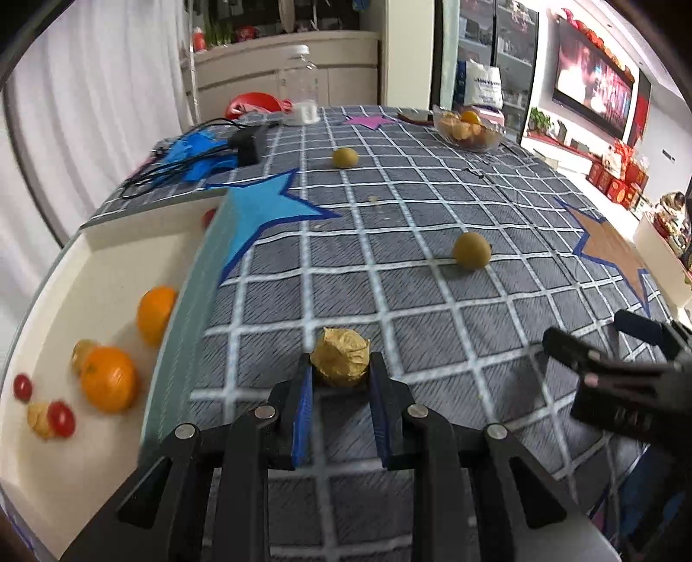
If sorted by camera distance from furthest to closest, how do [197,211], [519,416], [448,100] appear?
[448,100]
[197,211]
[519,416]

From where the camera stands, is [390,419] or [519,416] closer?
[390,419]

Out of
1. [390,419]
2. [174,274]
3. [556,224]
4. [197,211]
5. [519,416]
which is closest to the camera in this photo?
[390,419]

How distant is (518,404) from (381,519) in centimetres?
9.0

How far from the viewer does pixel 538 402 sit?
0.351ft

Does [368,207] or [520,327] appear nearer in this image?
[520,327]

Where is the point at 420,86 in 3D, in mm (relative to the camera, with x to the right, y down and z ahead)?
(457, -1172, 1096)

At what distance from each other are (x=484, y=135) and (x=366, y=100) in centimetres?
130.4

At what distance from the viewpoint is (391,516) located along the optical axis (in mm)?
82

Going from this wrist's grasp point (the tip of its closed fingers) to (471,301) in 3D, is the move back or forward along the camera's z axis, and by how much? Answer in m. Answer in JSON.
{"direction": "forward", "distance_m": 0.022}

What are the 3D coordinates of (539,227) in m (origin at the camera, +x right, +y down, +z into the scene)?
(0.204, -0.069, 0.207)

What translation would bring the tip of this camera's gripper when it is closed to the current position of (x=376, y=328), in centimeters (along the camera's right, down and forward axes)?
(2.1, -1.7, 1.3)

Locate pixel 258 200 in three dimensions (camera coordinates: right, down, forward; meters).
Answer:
(-0.076, -0.089, 0.231)

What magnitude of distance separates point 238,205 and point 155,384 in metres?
0.187

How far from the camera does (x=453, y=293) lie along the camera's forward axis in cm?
15.7

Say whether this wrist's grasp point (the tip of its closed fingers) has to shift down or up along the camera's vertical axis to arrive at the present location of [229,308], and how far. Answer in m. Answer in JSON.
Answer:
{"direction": "up", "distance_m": 0.027}

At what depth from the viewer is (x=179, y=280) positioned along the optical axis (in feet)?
0.550

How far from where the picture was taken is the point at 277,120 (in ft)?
1.457

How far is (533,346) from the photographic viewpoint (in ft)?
0.424

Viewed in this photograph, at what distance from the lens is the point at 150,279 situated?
169 mm

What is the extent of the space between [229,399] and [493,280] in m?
0.180

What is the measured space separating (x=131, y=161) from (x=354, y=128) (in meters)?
0.849

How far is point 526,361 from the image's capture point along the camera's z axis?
12.3cm

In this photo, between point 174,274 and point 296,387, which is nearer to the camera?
point 296,387

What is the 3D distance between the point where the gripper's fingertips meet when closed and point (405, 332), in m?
0.040

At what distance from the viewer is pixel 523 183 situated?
0.901 feet

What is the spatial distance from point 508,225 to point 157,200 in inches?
15.45
